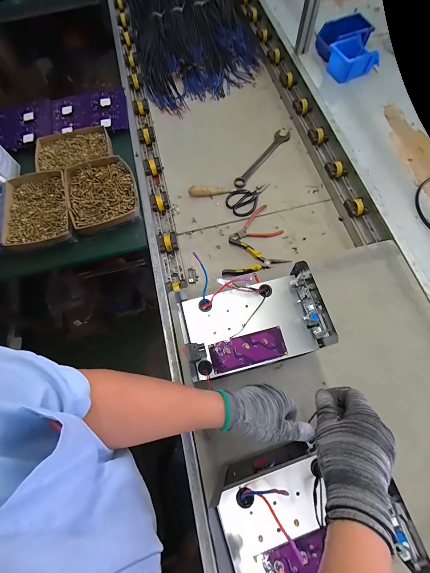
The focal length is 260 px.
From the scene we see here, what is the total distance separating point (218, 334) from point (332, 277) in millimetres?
343

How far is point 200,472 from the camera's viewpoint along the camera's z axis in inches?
19.70

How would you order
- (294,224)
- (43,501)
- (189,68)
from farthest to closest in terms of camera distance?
(189,68), (294,224), (43,501)

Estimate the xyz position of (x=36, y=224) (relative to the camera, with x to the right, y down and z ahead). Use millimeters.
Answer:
(-479, -167, 689)

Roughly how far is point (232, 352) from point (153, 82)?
4.041 ft

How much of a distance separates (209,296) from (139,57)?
1.27 meters

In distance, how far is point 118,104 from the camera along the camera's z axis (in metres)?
0.90

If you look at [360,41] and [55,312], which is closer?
[360,41]

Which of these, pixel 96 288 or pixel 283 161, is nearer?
pixel 283 161

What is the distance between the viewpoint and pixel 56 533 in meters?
0.20

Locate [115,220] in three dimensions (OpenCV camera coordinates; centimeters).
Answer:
(-25.6, -17.0, 66.2)

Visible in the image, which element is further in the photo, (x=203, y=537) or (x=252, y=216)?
(x=252, y=216)

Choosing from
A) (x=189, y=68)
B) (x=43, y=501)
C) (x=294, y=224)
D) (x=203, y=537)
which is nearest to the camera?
(x=43, y=501)

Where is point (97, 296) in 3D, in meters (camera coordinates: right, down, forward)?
(-0.603, 0.049, 1.316)

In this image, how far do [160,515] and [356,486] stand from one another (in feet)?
2.76

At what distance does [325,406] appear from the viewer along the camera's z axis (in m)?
0.33

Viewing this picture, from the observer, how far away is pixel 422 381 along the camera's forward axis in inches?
21.34

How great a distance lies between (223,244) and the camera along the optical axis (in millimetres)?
771

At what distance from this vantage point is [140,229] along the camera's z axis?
70.2 cm

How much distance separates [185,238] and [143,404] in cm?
53.1

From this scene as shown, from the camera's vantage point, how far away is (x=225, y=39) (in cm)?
119.2

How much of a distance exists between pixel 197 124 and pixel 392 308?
3.044ft

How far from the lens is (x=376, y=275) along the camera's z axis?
2.096 feet
